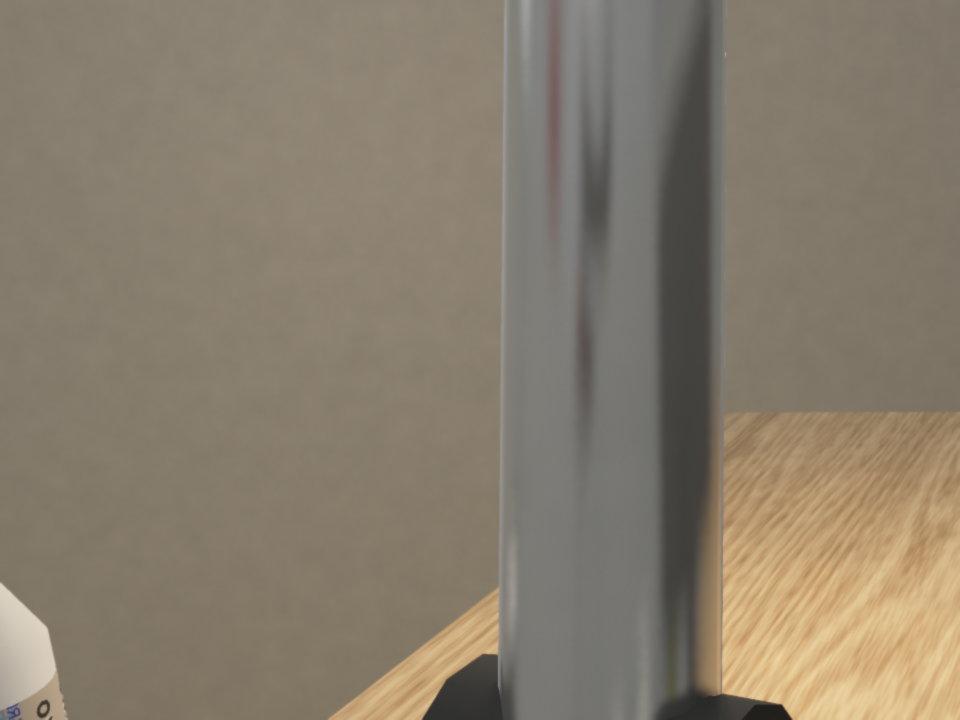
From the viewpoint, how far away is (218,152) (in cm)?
236.6

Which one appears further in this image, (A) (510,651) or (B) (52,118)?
(B) (52,118)

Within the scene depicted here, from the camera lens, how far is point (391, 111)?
240.4cm

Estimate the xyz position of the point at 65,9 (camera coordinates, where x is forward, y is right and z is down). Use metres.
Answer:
(2.281, -0.818, -0.692)

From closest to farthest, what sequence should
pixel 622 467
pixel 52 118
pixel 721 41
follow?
pixel 622 467 → pixel 721 41 → pixel 52 118

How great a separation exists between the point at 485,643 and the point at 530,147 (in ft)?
2.109

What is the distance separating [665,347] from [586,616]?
8.1 centimetres

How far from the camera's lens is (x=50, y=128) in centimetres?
231.2

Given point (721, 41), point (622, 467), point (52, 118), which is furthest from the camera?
point (52, 118)

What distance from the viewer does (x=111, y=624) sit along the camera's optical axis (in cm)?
248.6

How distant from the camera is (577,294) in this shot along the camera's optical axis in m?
0.335

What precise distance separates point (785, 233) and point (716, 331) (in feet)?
7.615

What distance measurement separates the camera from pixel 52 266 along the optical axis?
7.721 ft

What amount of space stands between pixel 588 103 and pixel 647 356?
7.5 cm

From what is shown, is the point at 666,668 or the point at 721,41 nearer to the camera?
the point at 666,668

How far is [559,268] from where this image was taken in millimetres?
339

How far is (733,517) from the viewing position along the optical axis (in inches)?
44.47

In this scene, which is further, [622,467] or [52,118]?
[52,118]

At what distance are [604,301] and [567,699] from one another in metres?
0.116

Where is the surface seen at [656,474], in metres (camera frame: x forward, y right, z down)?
(0.333, 0.051, 0.033)

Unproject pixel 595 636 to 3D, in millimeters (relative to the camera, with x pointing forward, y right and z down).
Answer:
(332, 33, 79)

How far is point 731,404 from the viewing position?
102.98 inches

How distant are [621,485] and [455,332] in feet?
7.116
